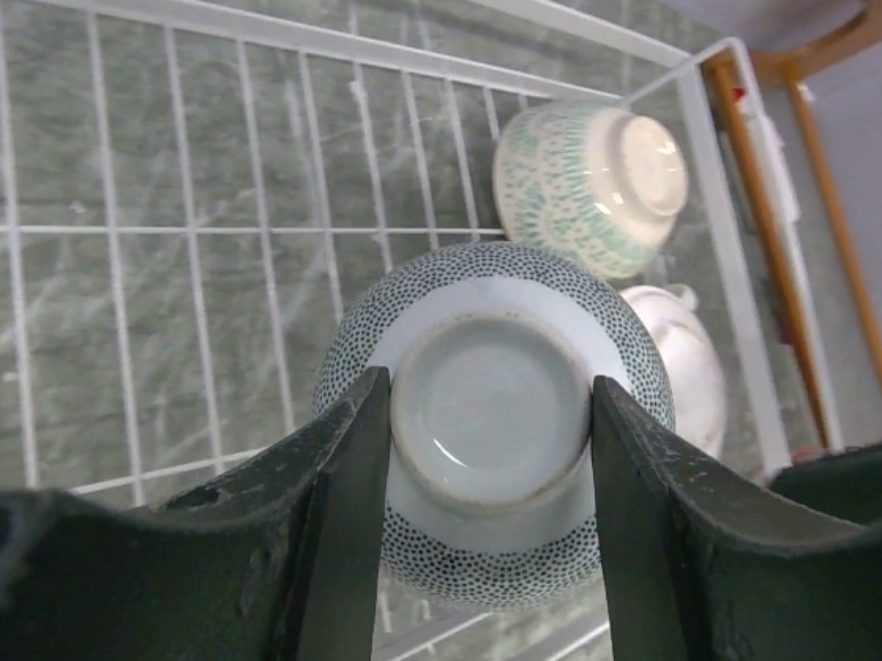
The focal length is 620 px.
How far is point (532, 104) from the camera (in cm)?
42.7
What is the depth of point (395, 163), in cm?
34.4
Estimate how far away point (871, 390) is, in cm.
65.9
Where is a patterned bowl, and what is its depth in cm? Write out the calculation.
Location: (590, 174)
Edges: (499, 145), (674, 218)
Apparent size = √((674 − 499)² + (218 − 145)²) = 190 px
Real size ≈ 9.8 cm
Depth = focal length × real size ÷ apparent size = 620 × 9.8 ÷ 190 = 32.0 cm
